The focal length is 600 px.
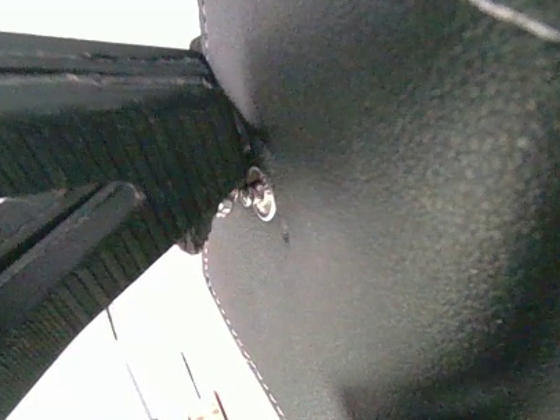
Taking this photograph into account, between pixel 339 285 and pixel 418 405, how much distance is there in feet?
0.061

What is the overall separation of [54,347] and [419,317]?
49mm

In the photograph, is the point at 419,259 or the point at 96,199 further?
the point at 96,199

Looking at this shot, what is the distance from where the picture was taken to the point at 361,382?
83 millimetres

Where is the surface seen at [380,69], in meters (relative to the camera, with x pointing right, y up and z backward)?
(0.010, 0.013, -0.057)

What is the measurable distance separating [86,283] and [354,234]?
36 mm

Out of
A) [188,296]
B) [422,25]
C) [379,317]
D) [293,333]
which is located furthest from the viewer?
[188,296]

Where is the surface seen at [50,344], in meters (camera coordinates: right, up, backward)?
(-0.031, -0.018, -0.080)

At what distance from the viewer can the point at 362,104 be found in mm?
62

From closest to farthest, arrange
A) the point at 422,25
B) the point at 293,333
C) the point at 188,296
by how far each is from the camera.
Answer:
the point at 422,25 < the point at 293,333 < the point at 188,296

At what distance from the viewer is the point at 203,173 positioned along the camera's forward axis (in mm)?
79

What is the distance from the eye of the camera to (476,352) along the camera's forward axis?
0.059m

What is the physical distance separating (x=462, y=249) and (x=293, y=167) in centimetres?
3.0

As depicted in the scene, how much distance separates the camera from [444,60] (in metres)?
0.050

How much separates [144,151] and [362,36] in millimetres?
29

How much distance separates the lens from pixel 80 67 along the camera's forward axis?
2.83 inches

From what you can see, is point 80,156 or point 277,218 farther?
point 277,218

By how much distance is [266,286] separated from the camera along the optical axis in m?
0.107

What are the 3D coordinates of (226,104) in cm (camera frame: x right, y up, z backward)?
(-0.7, 1.3, -7.8)

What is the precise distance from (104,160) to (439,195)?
3.7 centimetres

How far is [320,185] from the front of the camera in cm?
7.6

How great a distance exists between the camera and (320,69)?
0.067 meters

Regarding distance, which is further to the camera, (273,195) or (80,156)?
(273,195)
